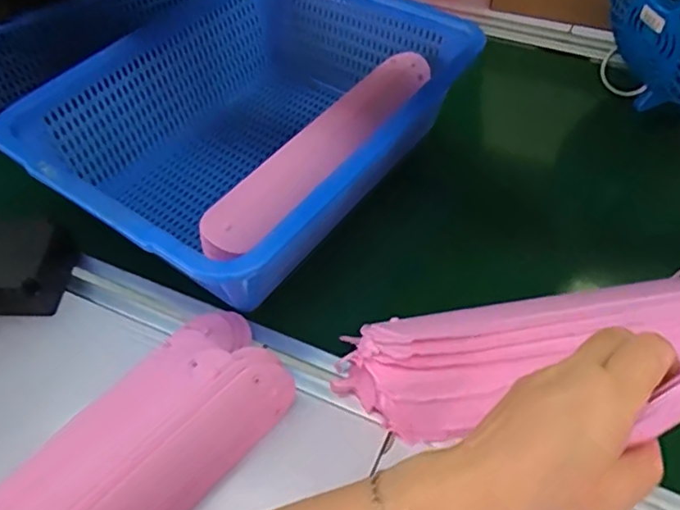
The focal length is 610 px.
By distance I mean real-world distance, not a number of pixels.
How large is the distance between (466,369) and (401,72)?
31.8 centimetres

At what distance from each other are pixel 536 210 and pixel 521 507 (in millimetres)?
685

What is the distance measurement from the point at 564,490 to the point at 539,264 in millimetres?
689

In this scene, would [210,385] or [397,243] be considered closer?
[210,385]

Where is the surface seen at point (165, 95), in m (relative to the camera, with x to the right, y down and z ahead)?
(-0.185, -0.170, 0.651)

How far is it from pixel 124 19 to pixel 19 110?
0.218 m

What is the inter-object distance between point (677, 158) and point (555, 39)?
21.0 cm

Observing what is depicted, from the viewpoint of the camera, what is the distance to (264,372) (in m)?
0.452

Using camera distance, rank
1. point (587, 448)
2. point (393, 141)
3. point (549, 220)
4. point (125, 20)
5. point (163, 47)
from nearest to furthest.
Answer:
point (587, 448) → point (393, 141) → point (163, 47) → point (125, 20) → point (549, 220)

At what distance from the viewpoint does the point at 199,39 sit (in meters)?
0.661

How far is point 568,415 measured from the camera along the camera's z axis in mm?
275

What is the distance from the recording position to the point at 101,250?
1.823 feet

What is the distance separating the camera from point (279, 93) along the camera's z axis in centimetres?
73.9

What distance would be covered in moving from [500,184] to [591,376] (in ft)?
2.107

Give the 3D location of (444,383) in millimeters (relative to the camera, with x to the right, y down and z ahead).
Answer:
(74, 91, 438)

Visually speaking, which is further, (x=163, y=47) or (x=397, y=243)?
(x=397, y=243)

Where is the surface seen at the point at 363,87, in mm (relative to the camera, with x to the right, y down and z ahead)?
(23, -162, 593)

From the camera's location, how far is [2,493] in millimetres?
421

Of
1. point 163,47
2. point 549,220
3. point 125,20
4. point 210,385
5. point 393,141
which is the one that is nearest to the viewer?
point 210,385

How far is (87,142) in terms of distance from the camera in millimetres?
592

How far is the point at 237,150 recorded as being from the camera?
72.0 centimetres

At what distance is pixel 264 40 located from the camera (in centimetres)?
72.3
